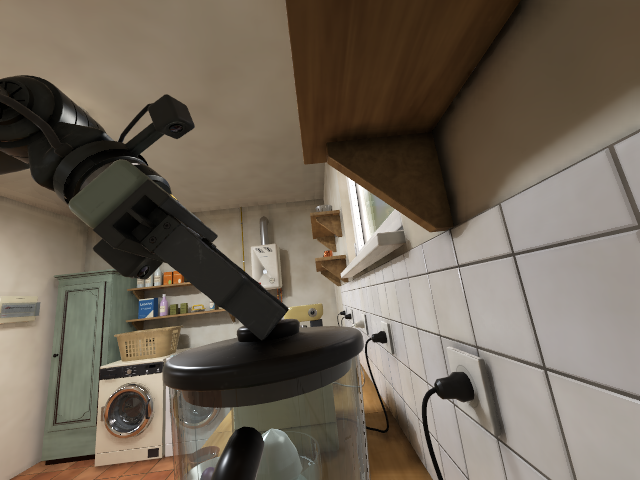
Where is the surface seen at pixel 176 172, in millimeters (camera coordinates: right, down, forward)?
(-1336, -629, 2437)

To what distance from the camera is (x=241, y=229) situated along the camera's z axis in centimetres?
340.9

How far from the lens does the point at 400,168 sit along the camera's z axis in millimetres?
377

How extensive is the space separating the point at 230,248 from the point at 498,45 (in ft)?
11.104

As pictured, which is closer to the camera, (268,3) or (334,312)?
(268,3)

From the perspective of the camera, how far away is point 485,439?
338mm

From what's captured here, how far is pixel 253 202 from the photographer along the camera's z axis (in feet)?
11.032

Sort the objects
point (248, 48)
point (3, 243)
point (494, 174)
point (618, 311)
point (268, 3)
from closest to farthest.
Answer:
point (618, 311) → point (494, 174) → point (268, 3) → point (248, 48) → point (3, 243)

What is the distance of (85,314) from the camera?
2.718 m

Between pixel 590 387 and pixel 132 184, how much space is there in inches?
14.05

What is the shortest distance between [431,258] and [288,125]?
181.8 centimetres

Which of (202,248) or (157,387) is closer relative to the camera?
(202,248)

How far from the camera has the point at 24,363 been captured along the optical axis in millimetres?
2527

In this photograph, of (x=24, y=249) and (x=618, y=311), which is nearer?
(x=618, y=311)

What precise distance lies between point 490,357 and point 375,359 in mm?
797

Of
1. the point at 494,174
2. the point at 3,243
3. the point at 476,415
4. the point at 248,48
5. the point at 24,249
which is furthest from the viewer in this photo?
the point at 24,249

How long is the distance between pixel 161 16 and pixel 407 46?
1438 millimetres

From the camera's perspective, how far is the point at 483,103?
28.2 cm

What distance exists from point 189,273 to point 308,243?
3.194 m

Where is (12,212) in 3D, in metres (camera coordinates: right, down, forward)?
(-3.017, -0.270, 2.567)

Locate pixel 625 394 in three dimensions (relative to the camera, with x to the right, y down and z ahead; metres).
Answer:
(0.202, 0.102, 0.173)

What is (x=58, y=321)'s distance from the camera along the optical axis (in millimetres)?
2699

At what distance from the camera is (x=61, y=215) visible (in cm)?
306.9
